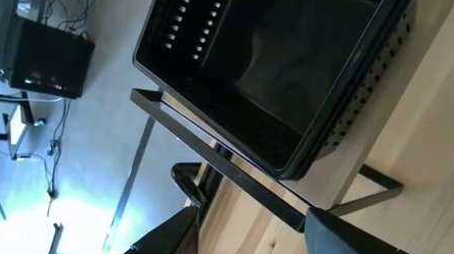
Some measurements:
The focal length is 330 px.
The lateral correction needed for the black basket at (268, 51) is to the right.
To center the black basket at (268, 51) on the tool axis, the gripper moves 1.6 centimeters to the right and 5.2 centimeters up.
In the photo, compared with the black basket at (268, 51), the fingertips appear lower.
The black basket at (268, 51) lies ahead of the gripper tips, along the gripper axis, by 13.9 centimeters.
